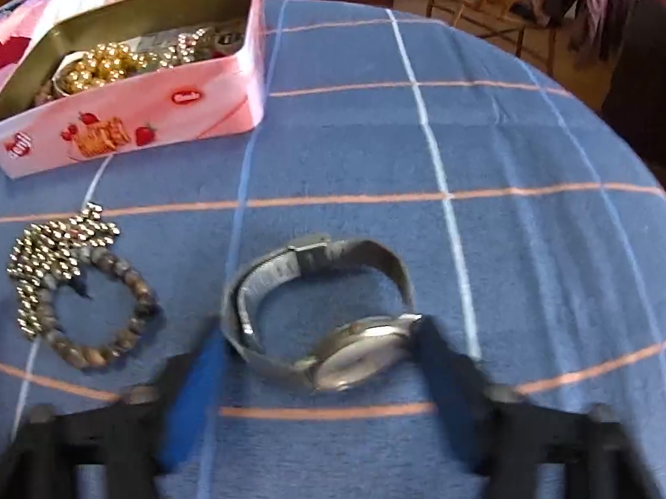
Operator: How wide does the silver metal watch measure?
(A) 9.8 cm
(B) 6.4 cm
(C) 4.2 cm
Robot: B
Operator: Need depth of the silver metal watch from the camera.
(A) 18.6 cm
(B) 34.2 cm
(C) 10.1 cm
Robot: C
